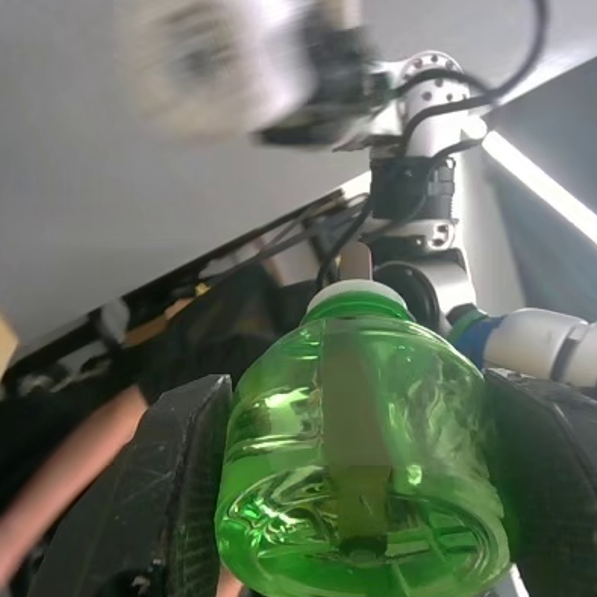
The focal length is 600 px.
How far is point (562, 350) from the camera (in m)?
0.328
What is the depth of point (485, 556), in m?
0.086
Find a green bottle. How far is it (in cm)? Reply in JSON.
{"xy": [359, 503], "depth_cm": 8.1}
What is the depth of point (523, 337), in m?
0.341
